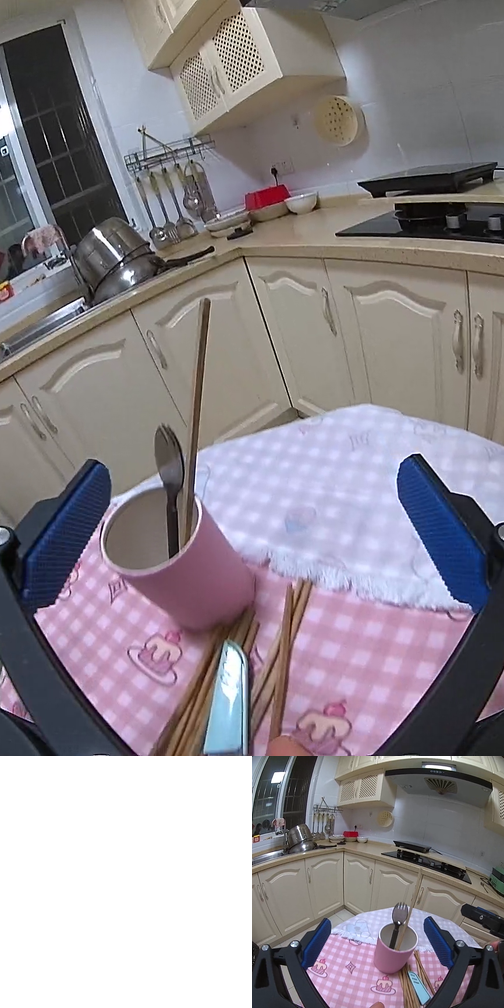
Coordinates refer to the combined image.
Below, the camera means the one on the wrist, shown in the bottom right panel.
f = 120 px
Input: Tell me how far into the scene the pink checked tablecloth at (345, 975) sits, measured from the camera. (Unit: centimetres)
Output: 20.5 cm
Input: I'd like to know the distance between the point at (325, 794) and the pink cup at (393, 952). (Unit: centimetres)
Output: 180.7 cm
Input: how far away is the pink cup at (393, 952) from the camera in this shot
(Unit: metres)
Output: 0.182 m
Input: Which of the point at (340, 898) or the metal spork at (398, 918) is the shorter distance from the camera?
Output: the metal spork at (398, 918)
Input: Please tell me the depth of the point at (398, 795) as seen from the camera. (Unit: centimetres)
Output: 118.9 cm
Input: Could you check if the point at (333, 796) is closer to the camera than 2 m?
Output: yes
